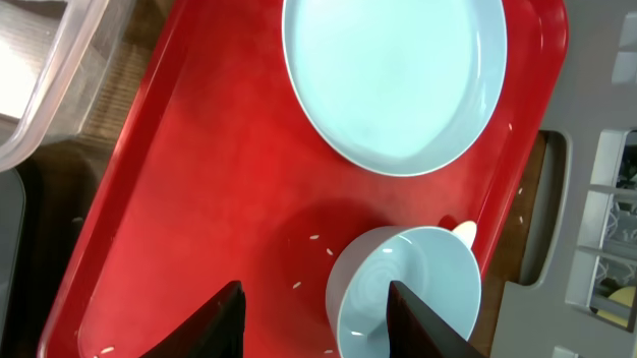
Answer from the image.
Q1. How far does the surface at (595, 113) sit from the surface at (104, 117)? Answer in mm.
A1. 371 millimeters

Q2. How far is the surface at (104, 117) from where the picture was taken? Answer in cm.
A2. 18.5 centimeters

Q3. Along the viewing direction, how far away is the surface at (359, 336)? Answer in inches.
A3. 10.1 inches

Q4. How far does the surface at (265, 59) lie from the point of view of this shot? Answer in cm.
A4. 21.2 centimeters

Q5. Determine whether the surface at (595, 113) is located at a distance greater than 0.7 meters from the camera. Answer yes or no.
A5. No

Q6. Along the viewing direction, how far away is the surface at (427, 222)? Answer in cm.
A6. 27.6 centimeters

